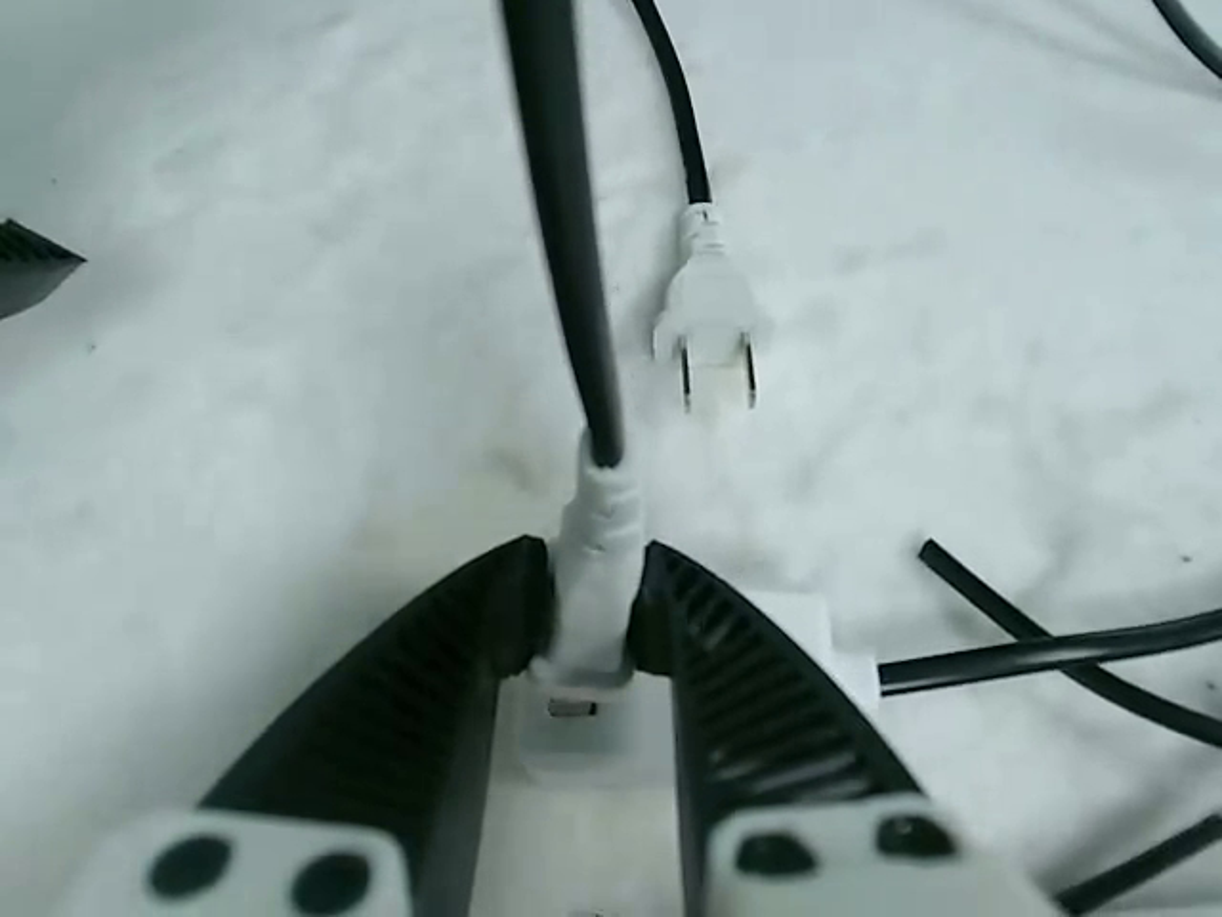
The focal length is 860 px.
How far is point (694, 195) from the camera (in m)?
0.20
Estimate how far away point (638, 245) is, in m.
0.20
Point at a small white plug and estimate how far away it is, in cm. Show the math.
Location: (711, 323)
Edge pixels: (667, 302), (762, 315)
Size in the image = sqrt((762 - 667)**2 + (315 - 302)**2) = 96 px
True size ~ 1.9 cm
Depth = focal length * true size / size in the image = 860 * 1.9 / 96 = 17.0 cm
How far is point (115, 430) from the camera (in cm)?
17.1
